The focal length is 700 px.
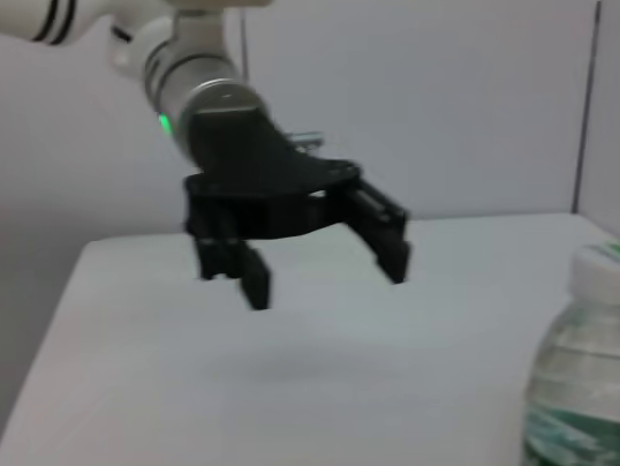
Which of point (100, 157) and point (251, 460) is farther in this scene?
point (100, 157)

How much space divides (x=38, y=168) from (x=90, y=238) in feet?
0.321

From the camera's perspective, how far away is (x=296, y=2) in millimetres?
759

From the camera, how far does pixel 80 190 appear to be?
2.665 feet

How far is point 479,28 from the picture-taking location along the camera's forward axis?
0.784 metres

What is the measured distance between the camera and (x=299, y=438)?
1.525 ft

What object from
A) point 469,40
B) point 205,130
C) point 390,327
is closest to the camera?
point 205,130

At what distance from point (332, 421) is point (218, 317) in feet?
0.588

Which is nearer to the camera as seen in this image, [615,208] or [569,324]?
[569,324]

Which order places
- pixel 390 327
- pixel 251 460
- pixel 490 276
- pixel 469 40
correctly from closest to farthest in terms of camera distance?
1. pixel 251 460
2. pixel 390 327
3. pixel 490 276
4. pixel 469 40

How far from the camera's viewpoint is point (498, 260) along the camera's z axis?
0.740m

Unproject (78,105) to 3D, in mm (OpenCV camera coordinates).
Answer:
(-254, -140, 775)

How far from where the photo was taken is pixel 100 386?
52.5 centimetres

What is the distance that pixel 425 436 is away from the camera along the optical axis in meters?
0.466

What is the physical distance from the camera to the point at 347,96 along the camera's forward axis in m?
0.803

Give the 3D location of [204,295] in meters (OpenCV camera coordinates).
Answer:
(-0.100, 0.060, 0.665)

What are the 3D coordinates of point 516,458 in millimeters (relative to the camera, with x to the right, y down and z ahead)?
(131, 143, 446)

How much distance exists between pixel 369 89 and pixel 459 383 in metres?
0.396

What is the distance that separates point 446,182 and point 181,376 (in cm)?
44.8

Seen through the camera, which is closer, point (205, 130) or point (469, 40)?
point (205, 130)

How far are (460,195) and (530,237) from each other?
0.104 meters

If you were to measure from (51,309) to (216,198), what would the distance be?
593mm

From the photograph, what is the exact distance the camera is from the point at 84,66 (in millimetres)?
759
